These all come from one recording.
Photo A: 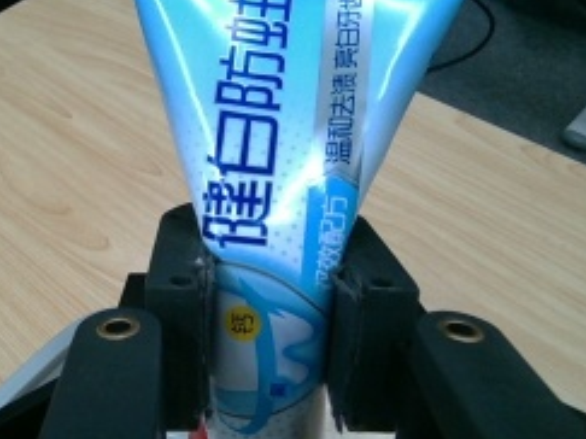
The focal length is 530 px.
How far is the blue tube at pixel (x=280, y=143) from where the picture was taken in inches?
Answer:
3.3
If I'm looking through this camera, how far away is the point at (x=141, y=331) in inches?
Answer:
2.7
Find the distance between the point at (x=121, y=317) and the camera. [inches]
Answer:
2.8
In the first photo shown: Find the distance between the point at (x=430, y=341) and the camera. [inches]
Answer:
2.9
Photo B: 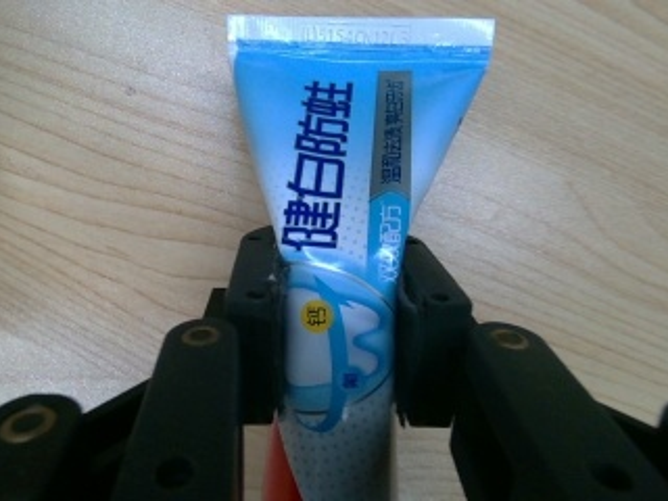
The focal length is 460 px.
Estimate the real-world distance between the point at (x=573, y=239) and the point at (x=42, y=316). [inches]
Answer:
5.8
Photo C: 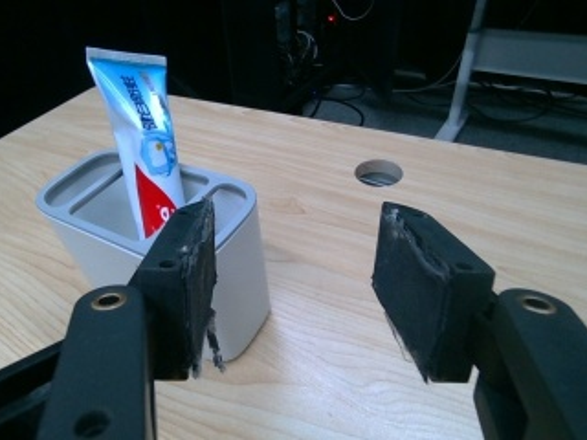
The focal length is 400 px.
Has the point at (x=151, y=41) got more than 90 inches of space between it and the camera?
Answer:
No.
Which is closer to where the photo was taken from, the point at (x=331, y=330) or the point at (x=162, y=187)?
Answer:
point at (x=162, y=187)
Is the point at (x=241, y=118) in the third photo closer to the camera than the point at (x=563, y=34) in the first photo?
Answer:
Yes.
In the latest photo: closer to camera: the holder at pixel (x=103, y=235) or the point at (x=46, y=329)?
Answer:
holder at pixel (x=103, y=235)
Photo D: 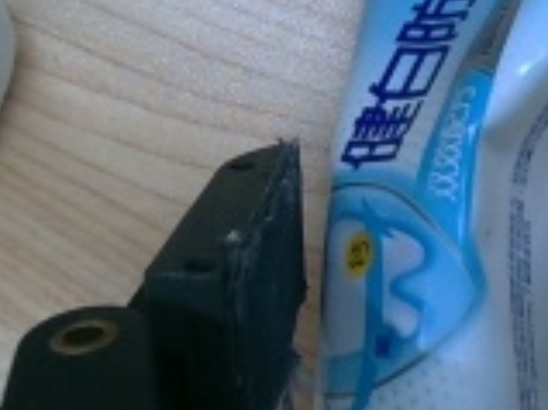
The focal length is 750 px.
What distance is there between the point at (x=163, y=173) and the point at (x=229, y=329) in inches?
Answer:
2.3
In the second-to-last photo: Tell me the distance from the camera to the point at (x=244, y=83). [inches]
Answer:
72.8
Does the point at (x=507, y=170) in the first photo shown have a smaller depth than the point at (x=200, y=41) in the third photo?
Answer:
Yes.
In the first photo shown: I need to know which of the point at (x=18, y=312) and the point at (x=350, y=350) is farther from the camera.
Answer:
point at (x=18, y=312)
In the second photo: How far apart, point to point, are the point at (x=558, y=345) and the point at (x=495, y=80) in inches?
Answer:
3.0
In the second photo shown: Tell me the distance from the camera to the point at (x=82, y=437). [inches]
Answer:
2.2
